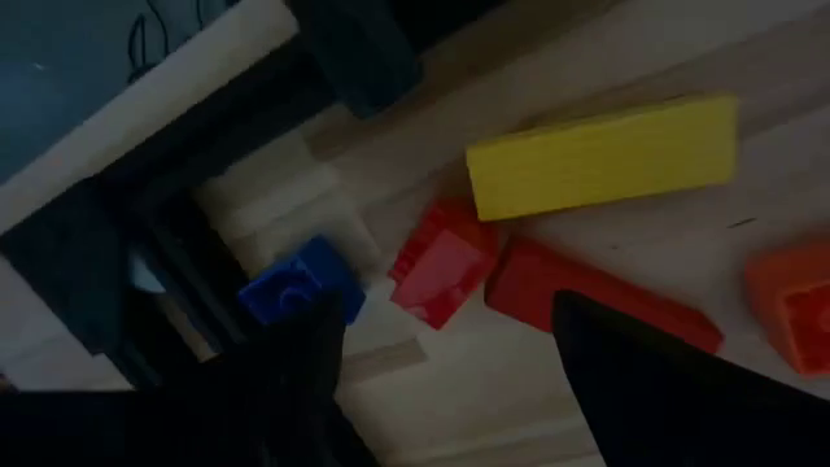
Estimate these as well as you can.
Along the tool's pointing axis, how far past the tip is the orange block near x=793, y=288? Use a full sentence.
The approach depth from the fingertips to the orange block near x=793, y=288 is about 0.009 m.
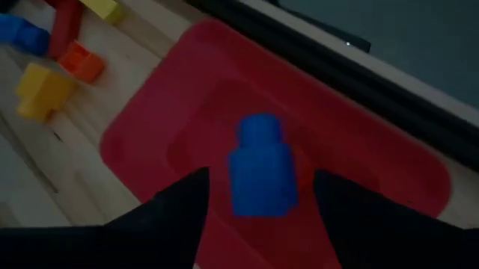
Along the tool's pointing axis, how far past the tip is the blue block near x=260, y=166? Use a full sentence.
The approach depth from the fingertips to the blue block near x=260, y=166 is about 0.022 m.
